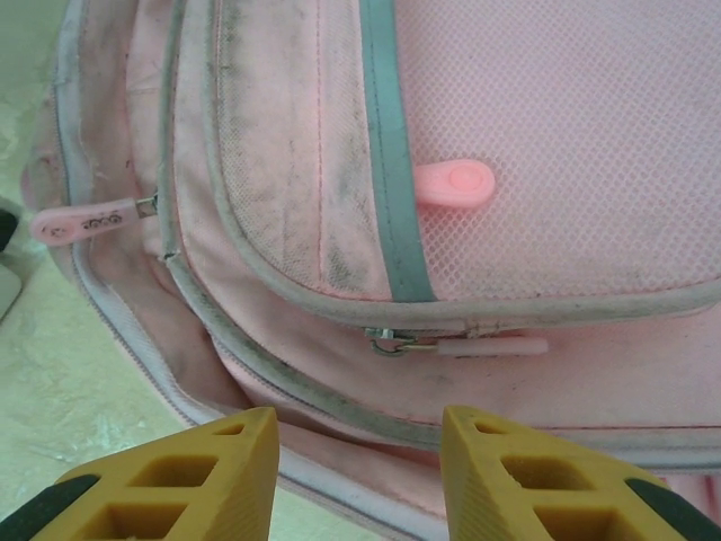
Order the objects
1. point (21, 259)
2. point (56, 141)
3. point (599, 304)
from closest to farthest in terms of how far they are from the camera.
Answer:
point (599, 304), point (56, 141), point (21, 259)

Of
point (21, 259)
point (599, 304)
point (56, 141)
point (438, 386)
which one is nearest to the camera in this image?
point (599, 304)

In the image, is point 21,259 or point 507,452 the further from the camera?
point 21,259

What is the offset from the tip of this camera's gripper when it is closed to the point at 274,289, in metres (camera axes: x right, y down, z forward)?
(-0.022, -0.029, 0.018)

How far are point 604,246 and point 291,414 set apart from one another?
0.310 ft

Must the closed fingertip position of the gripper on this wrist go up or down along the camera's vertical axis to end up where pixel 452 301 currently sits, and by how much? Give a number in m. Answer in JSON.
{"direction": "up", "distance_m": 0.026}

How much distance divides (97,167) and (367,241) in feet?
0.364

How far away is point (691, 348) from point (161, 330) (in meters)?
0.149

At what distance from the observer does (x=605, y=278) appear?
3.94 inches

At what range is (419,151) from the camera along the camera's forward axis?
116 millimetres

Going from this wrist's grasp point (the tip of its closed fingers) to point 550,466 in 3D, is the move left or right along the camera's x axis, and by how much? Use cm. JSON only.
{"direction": "right", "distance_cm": 3.1}

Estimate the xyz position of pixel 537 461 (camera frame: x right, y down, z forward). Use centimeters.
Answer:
(2.9, 3.1, 7.2)

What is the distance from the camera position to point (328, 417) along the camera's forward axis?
0.124m

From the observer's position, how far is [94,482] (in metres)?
0.063

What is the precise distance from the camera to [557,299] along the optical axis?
0.327ft

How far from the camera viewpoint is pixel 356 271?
108 millimetres

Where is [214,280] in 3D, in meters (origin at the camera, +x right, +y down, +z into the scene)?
(-0.042, 0.004, 0.129)

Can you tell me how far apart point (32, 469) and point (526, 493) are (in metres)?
0.234

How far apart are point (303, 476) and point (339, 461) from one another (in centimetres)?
1.1

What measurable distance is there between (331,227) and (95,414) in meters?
0.169

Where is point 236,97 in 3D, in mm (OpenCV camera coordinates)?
(-35, -49, 128)

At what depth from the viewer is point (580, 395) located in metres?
0.116

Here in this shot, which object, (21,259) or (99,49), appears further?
(21,259)

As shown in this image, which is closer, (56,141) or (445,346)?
(445,346)

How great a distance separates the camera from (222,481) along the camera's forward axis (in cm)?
6.4

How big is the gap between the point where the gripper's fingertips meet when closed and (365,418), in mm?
27

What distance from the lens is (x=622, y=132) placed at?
0.360 feet
